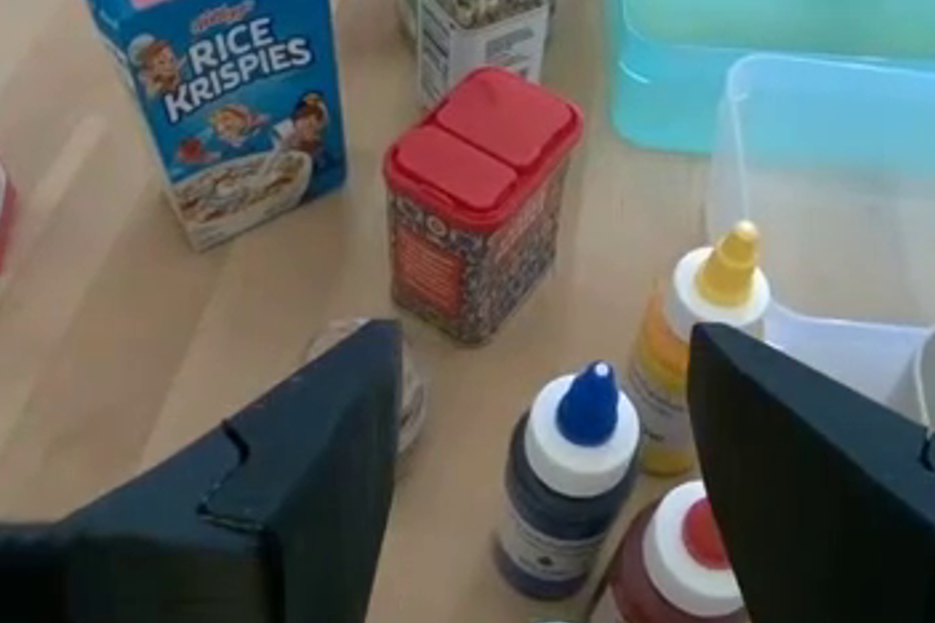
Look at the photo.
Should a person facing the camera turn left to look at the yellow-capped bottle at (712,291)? yes
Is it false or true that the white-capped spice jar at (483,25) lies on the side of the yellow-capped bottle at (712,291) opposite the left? false
